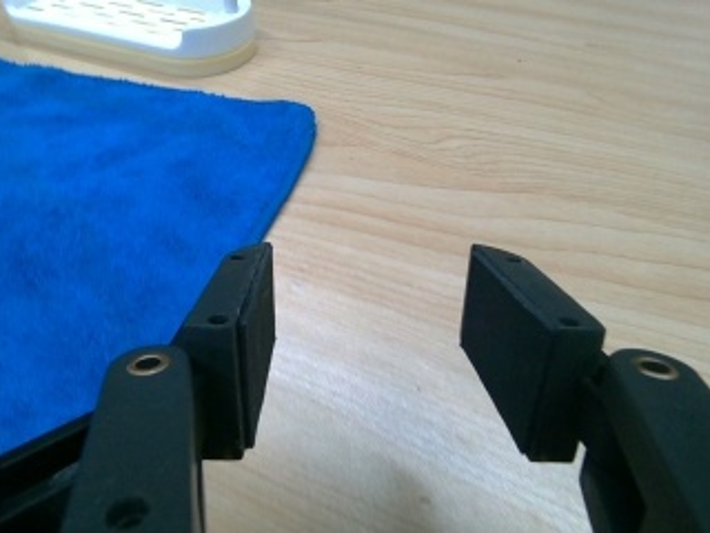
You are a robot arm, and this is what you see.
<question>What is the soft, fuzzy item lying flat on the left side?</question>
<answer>A blue towel</answer>
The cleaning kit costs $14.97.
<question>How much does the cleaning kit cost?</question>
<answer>$14.97</answer>
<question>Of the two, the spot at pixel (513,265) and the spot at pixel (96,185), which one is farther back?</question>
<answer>spot at pixel (96,185)</answer>
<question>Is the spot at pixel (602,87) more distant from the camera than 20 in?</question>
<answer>no</answer>
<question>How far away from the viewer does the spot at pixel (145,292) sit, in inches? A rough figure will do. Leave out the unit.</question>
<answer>6</answer>
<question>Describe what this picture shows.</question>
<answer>A black two-fingered gripper is held open above a light wood-grain surface, with a blue cloth on the left and part of a white slotted tray at the top left.</answer>
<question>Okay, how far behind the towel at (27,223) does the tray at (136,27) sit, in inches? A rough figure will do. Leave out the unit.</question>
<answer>4</answer>
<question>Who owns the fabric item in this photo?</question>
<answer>Can't tell from the photo</answer>
